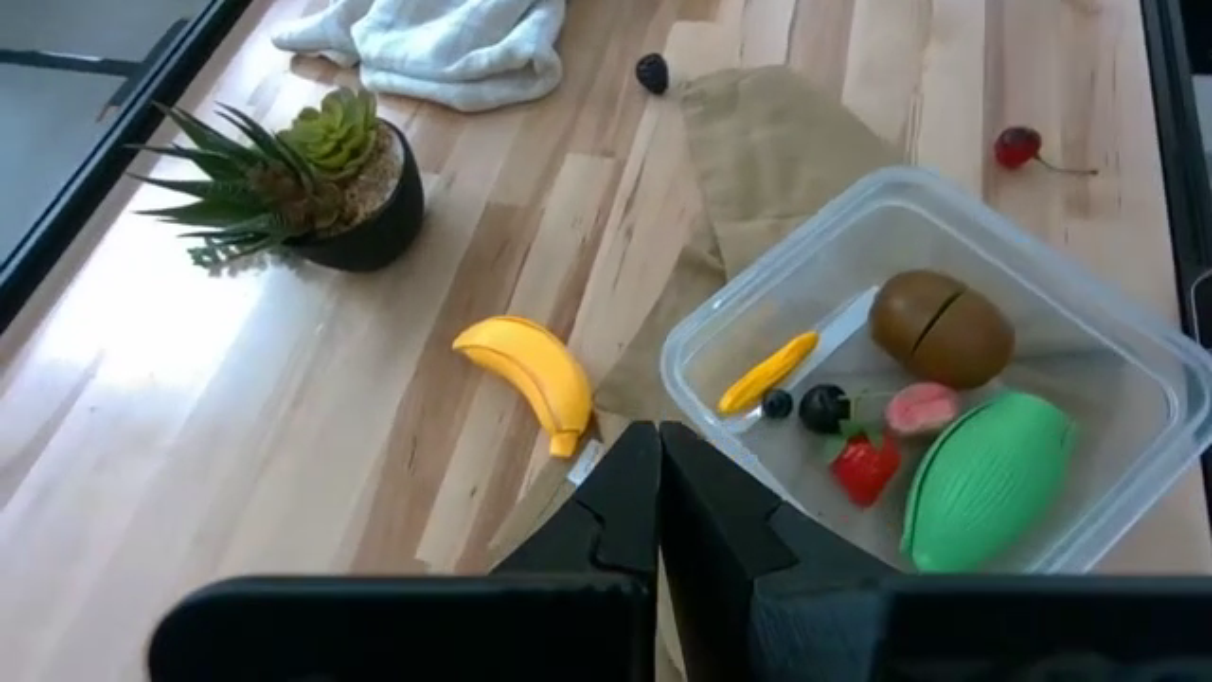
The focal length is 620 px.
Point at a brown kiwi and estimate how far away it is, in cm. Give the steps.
Position in the image: (936, 323)
Endpoints: (917, 373), (967, 286)
Size in pixels = sqrt((967 - 917)^2 + (373 - 286)^2) = 100 px
Actual size: about 4.7 cm
Depth = focal length * actual size / size in pixels = 620 * 4.7 / 100 = 29.1 cm
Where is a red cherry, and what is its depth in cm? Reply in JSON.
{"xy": [1019, 143], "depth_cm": 36.5}
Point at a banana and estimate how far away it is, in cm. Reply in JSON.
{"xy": [506, 343], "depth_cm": 33.6}
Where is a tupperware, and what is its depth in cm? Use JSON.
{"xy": [1108, 360], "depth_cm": 27.4}
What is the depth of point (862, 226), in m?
0.306
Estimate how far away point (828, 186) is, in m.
0.382
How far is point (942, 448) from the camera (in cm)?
27.4
